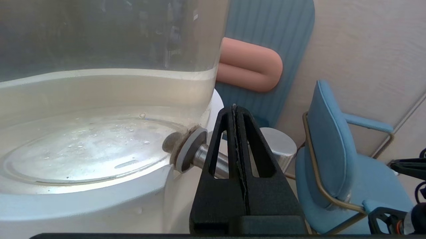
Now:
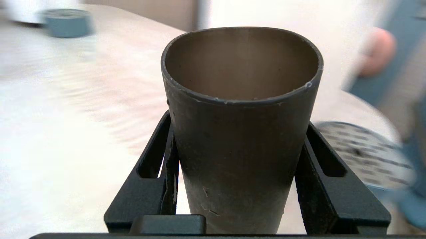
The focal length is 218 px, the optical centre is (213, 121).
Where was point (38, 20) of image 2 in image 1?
out of view
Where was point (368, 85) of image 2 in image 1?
[269, 99]
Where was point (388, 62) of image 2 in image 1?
[280, 79]
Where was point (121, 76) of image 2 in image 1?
out of view
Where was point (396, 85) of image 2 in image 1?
[290, 97]
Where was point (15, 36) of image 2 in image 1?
out of view
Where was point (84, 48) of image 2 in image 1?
out of view
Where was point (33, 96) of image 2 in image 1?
out of view
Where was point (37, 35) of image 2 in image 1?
out of view
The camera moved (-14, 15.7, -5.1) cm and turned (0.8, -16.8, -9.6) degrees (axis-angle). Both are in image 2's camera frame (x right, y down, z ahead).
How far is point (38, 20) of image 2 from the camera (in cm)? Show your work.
Same point in image 1: out of view, so can't triangulate
Estimated depth ≈ 67.6 cm
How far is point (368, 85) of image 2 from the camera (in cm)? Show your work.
Same point in image 1: (269, 99)
Lens distortion: small
Without the rotation = (269, 99) rotated by (-0.8, 16.8, 9.6) degrees = (348, 116)
Parallax in y = 116 - 85 = 31 px
Pixels from centre = 116 - 121 = -5 px
Depth = (focal length × move down - pixels from centre × move ahead) / parallax = (218 × 15.7 - (-5) × (-5.1)) / 31 = (3422.6 - 25.5) / 31 = 3397.1 / 31 = 109.6 cm
